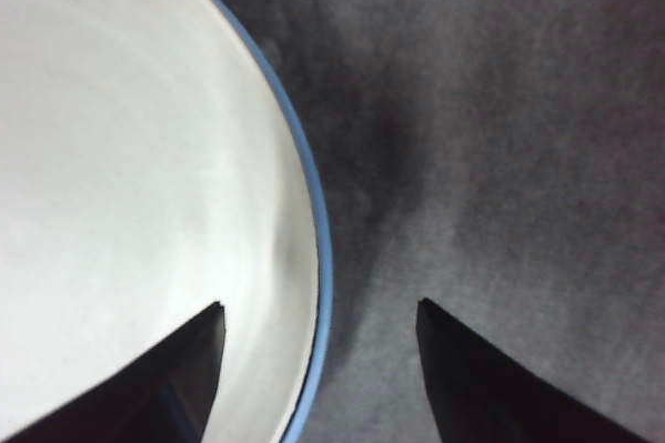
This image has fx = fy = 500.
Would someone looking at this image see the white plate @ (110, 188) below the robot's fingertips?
No.
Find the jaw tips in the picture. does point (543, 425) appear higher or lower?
Point (543, 425) is lower in the picture.
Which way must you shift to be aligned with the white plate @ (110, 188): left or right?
It's left for the white plate @ (110, 188).
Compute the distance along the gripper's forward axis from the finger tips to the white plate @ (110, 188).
Looks like 0.048 metres.
